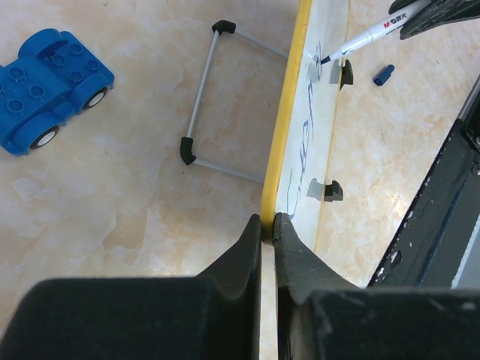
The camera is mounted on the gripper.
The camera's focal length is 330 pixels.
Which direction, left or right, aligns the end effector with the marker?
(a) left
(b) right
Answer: b
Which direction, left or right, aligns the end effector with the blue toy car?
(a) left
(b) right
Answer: a
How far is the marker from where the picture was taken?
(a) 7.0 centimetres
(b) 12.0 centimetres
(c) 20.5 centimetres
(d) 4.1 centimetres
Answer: c
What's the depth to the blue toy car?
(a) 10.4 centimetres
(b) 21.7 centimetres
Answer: b
